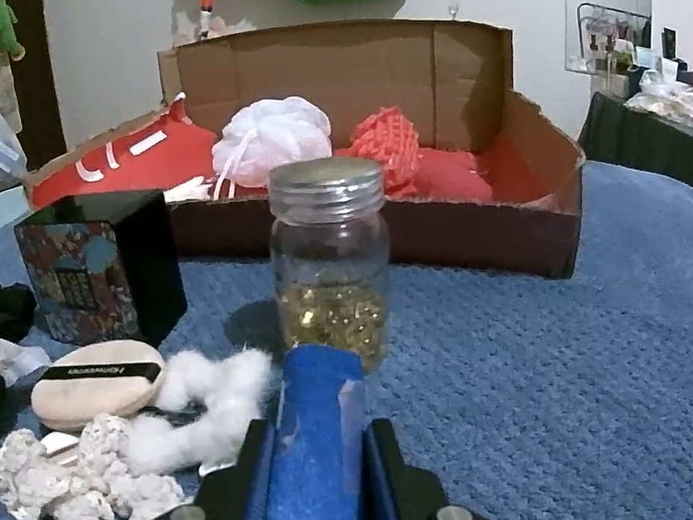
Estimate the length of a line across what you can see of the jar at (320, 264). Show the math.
True span: about 4.1 cm
Opposite edges: (273, 266), (388, 262)
Apparent span = sqrt((388 - 273)^2 + (266 - 262)^2) = 115 px
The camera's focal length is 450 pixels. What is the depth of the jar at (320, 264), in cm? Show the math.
Distance = focal length * true span / apparent span = 450 * 4.1 / 115 = 16.0 cm
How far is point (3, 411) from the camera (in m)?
0.16
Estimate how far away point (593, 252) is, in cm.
24.7
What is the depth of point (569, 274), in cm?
22.1
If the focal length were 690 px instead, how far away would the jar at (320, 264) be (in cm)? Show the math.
Distance = focal length * true span / apparent span = 690 * 4.1 / 115 = 24.6 cm
